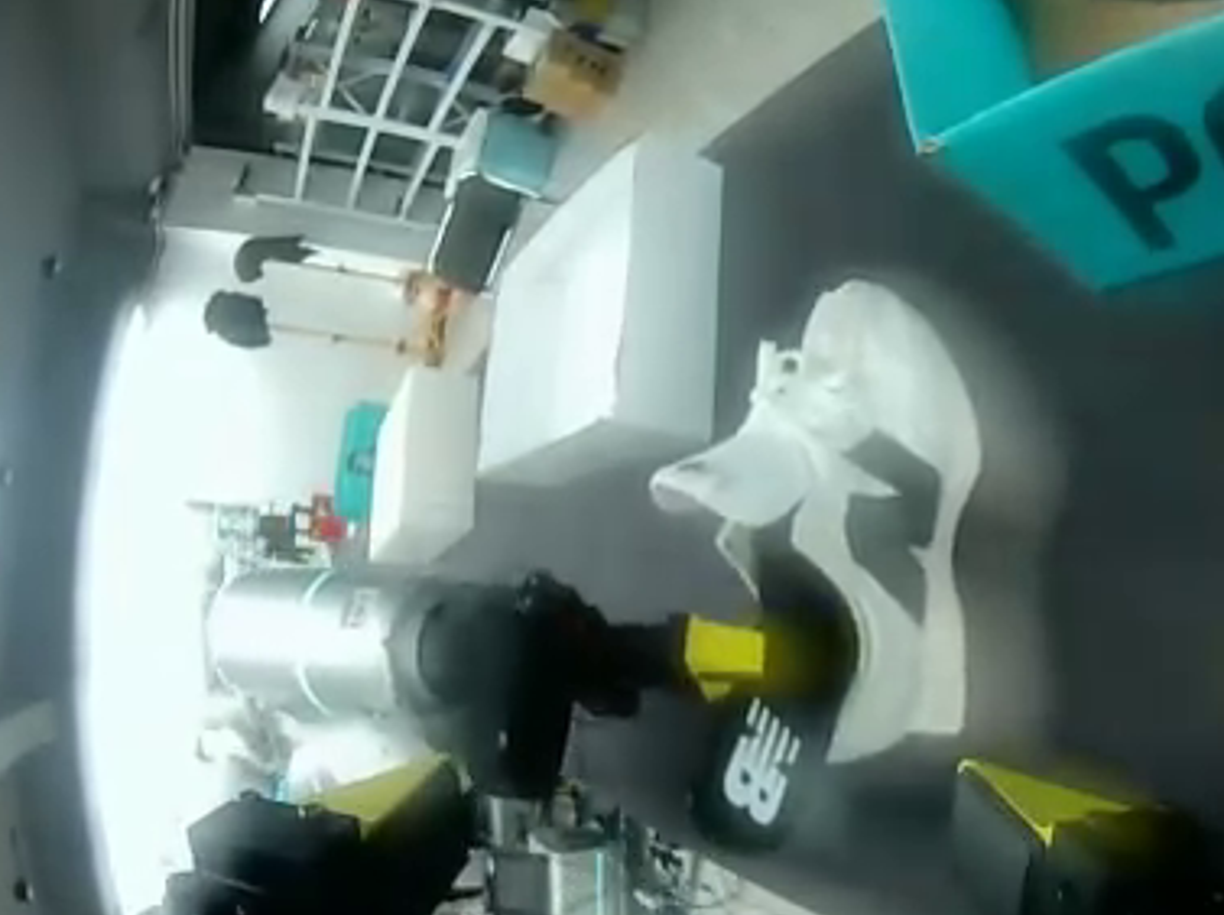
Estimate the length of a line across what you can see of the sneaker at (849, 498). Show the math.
Actual span ≈ 21.7 cm
Opposite edges: (756, 359), (964, 669)
Apparent span = sqrt((964 - 756)^2 + (669 - 359)^2) = 373 px
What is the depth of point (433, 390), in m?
1.195
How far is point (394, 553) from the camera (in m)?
1.303
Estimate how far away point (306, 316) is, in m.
4.044
